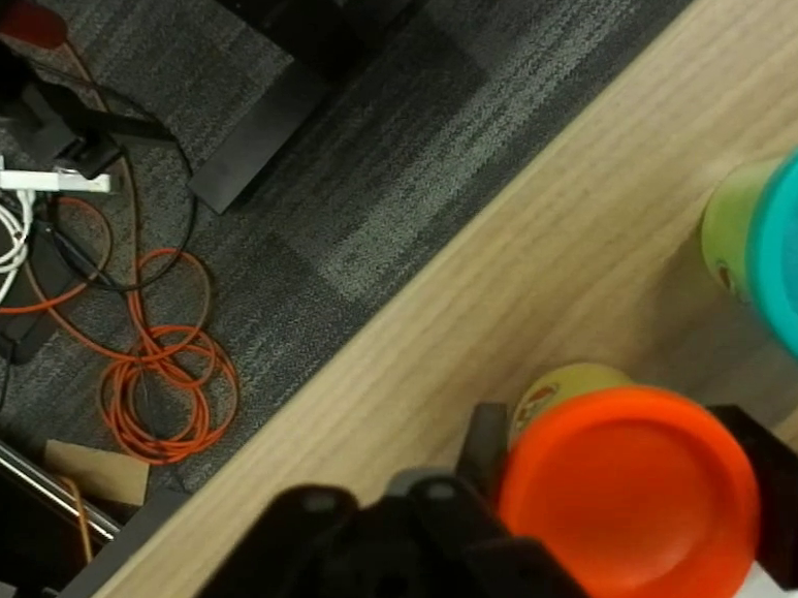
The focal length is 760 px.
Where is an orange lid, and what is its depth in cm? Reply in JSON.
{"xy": [631, 501], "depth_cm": 15.0}
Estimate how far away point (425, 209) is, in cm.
124.4
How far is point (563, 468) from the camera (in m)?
0.15
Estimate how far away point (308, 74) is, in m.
1.14
